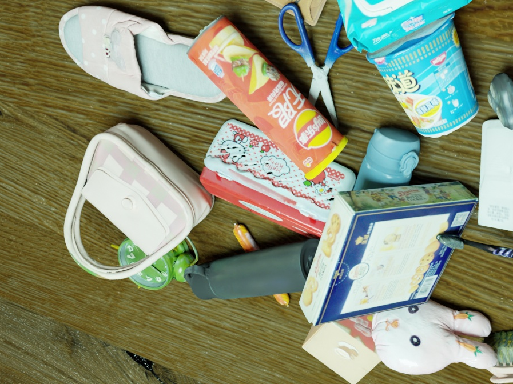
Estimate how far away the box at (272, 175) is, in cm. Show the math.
Opposite edges: (217, 132), (351, 190)
Physical span ≈ 20.3 cm
Span in the image = √((351 - 217)² + (190 - 132)²) = 146 px
Focal length ≈ 520 px
Depth = focal length · physical span / span in the image = 520 · 20.3 / 146 = 72.3 cm
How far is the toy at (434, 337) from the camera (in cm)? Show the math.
Opposite edges: (373, 340), (491, 330)
Physical span ≈ 15.8 cm
Span in the image = √((491 - 373)² + (340 - 330)²) = 118 px
Depth = focal length · physical span / span in the image = 520 · 15.8 / 118 = 69.6 cm
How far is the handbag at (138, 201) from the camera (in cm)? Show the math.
Opposite edges: (173, 152), (73, 259)
Physical span ≈ 22.1 cm
Span in the image = √((173 - 73)² + (259 - 152)²) = 146 px
Depth = focal length · physical span / span in the image = 520 · 22.1 / 146 = 78.7 cm
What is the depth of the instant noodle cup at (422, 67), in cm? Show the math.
Opposite edges: (409, 34), (456, 130)
Physical span ≈ 11.5 cm
Span in the image = √((456 - 409)² + (130 - 34)²) = 107 px
Depth = focal length · physical span / span in the image = 520 · 11.5 / 107 = 55.9 cm
